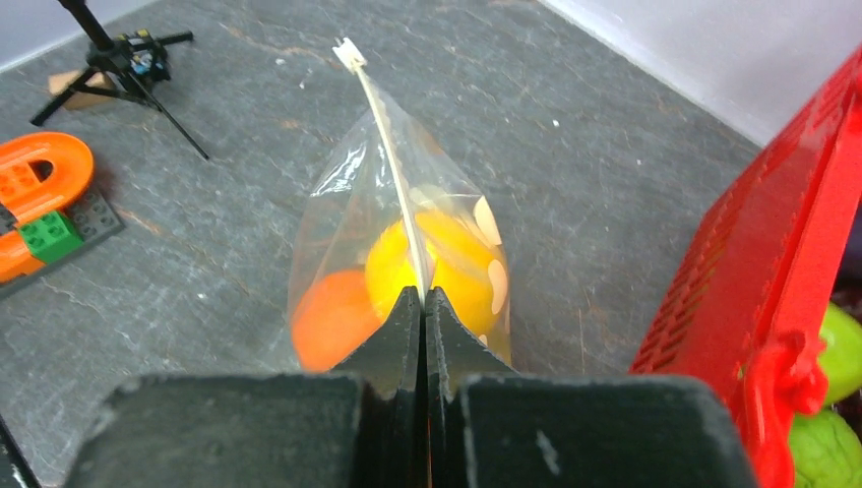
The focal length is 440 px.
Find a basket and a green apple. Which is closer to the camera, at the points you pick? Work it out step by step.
Basket: at (731, 336), depth ≈ 20.7 cm
Green apple: at (839, 360), depth ≈ 26.6 cm
Comparison: 20.7 < 26.6
Closer to the camera: basket
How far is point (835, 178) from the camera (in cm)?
17.9
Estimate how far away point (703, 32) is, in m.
0.487
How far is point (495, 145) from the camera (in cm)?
47.0
